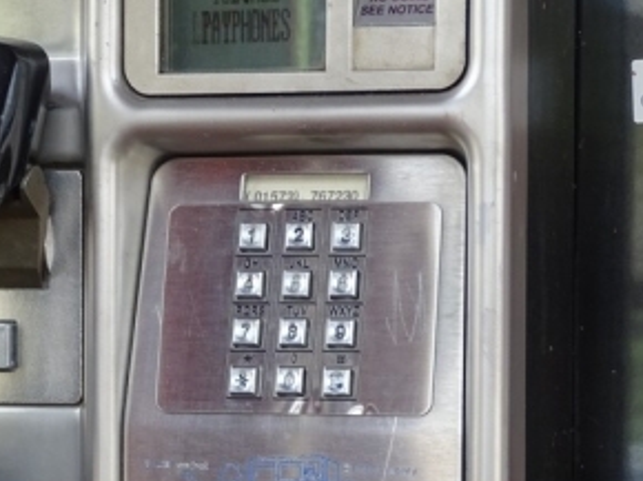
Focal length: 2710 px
How long is the telephone keypad, measured along its longest visible side?

around 73 mm

How wide is the telephone keypad, for grasping purposes?

around 50 mm

Compute the depth of the rectangular metal bezel @ [338, 9] in camera coordinates.

around 1038 mm

Estimate the distance between the camera and the brushed metal panel @ [307, 462].

around 1032 mm

What's the distance to the telephone keypad from the camera position?

around 1039 mm

